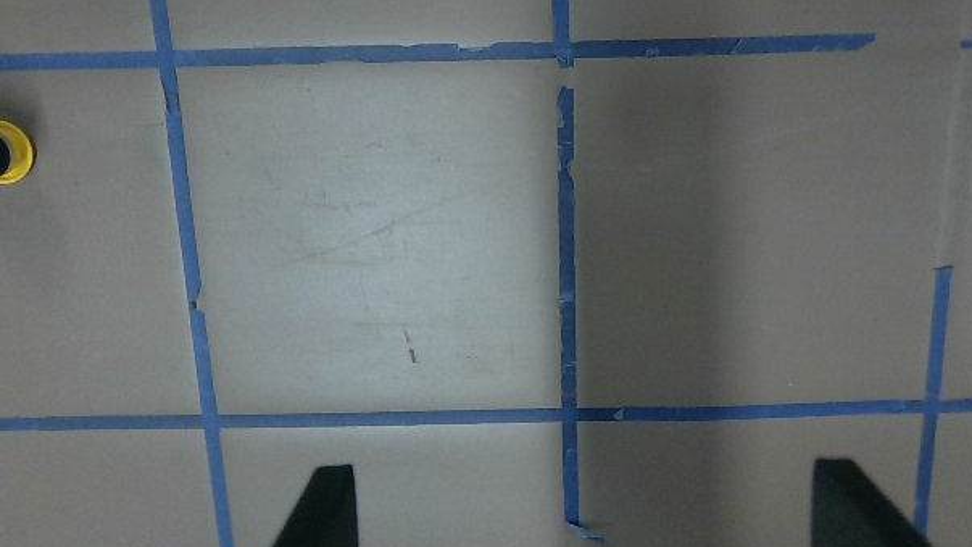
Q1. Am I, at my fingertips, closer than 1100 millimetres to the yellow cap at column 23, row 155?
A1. Yes

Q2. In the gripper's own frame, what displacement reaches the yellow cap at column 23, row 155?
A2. Left by 321 millimetres, up by 55 millimetres, forward by 305 millimetres

